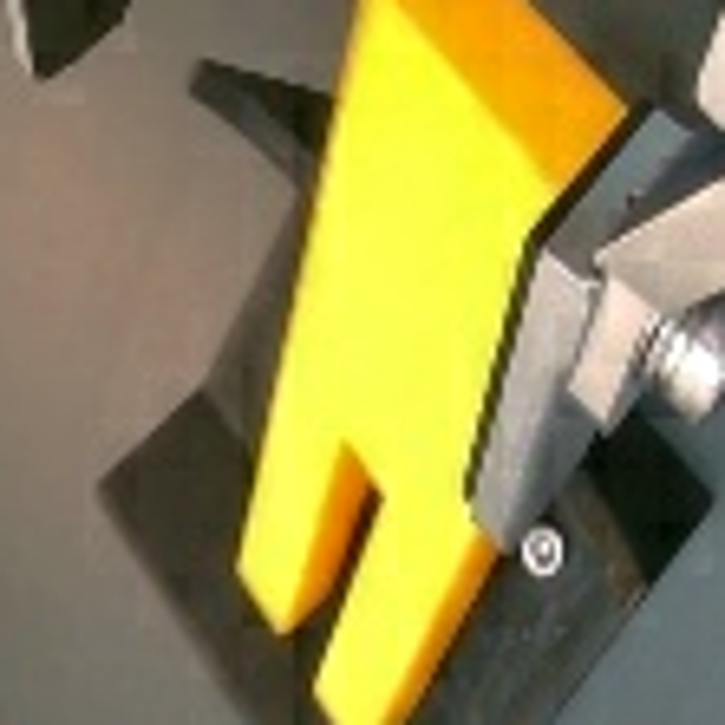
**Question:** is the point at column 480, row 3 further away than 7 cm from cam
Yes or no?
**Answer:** yes

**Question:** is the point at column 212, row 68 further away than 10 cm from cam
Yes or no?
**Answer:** yes

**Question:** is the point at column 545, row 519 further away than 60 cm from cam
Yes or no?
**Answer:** no

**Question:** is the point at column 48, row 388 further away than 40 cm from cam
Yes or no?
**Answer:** no

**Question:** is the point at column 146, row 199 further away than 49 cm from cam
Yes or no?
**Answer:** no

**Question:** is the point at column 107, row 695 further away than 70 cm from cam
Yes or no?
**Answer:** no

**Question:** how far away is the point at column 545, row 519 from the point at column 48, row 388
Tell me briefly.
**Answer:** Roughly 17.3 cm.

